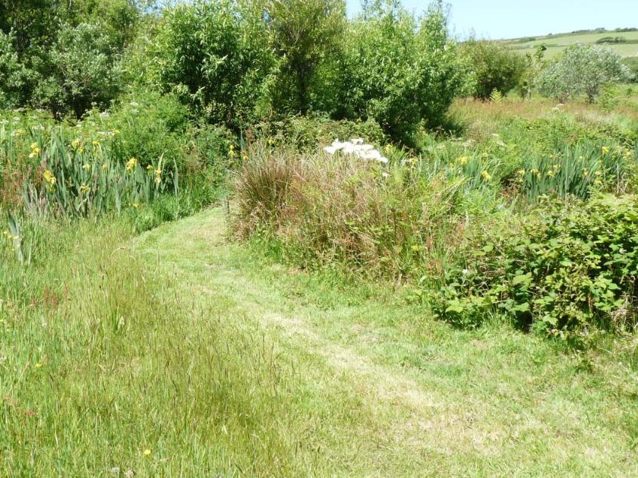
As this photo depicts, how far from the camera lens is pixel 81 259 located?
14.4 ft

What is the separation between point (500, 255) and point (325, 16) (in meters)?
10.1

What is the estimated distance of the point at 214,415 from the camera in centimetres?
265

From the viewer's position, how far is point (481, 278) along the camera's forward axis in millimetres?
4431

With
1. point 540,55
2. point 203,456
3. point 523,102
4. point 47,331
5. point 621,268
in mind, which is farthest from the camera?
point 540,55

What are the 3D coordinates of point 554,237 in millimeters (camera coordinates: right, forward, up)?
(1660, 4235, 18)

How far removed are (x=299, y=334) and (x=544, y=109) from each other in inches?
721

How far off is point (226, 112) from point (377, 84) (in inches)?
177

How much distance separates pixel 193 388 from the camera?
2772mm

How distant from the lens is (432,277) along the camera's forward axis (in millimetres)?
4687

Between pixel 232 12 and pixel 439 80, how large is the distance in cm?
606

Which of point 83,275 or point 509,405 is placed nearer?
point 509,405

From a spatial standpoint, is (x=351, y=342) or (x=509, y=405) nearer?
(x=509, y=405)

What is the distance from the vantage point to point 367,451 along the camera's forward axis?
9.35 ft

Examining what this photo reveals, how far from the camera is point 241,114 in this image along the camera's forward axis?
32.7 feet

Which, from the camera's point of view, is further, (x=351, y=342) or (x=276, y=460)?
(x=351, y=342)

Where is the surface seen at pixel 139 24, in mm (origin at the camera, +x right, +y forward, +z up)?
(-9037, 27949, 10801)

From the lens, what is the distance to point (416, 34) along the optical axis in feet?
48.8

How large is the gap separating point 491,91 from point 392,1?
47.1ft

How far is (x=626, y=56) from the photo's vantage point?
162 ft

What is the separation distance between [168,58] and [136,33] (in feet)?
68.4

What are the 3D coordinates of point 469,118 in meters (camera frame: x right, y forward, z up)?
(4.52, 17.80, 3.67)

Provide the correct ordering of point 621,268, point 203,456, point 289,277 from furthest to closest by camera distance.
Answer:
point 289,277
point 621,268
point 203,456
